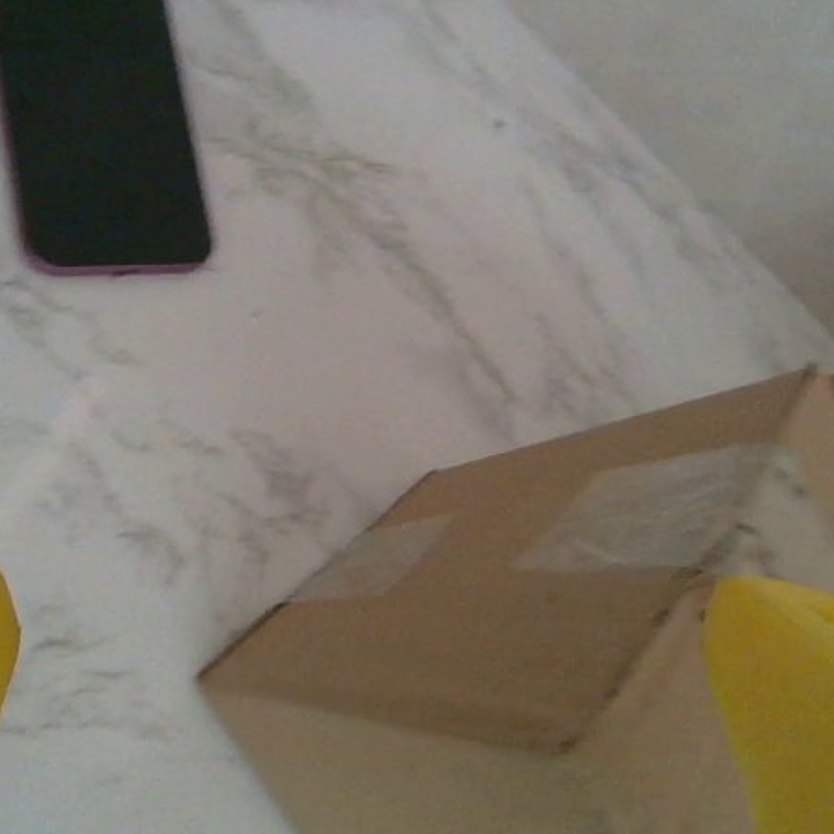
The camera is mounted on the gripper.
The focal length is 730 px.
<question>If the smartphone switched sides relative to the gripper, would it end up on the camera's right?</question>
<answer>yes</answer>
<question>If this photo were printed as a transparency, would the smartphone appear on the right or left when viewed face-up?</question>
<answer>left</answer>
